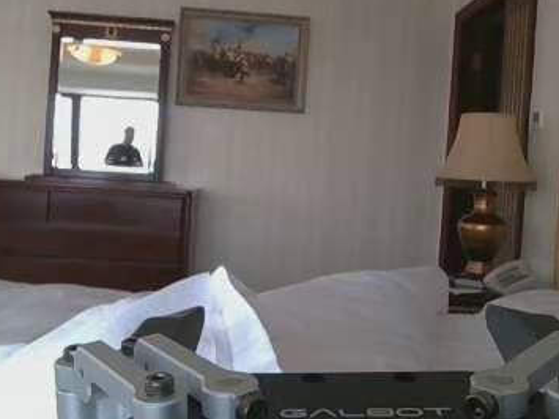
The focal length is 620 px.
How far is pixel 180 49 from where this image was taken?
380.9cm

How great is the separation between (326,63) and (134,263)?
5.525 ft

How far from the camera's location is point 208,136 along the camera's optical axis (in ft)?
12.67

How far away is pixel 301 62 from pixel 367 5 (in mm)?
562

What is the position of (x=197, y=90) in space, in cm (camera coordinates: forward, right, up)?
(383.2, -50.1, 73.6)

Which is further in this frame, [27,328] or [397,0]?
[397,0]

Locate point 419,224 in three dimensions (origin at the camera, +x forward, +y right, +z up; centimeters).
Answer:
(396.0, 90.3, -9.5)

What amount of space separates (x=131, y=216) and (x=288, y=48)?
142.3 cm

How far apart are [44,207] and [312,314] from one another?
8.691 ft

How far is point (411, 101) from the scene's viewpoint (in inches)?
153.98

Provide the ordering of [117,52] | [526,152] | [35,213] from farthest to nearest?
[117,52]
[35,213]
[526,152]

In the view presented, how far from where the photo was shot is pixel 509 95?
9.651 ft

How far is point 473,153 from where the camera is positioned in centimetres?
257.7

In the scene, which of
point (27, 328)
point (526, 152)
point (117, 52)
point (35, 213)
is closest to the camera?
point (27, 328)

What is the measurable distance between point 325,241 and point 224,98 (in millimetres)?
1096

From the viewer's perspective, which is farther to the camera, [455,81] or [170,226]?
[455,81]

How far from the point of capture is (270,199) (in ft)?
12.81

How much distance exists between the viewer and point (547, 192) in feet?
8.32

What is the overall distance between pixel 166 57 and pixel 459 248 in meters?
2.15

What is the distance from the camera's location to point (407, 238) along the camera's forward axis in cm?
396.1

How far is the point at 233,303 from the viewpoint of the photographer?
0.64 metres

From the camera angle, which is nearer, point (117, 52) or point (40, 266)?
point (40, 266)

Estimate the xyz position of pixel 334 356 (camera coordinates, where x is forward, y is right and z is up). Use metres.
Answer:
(0.934, 0.083, -0.219)
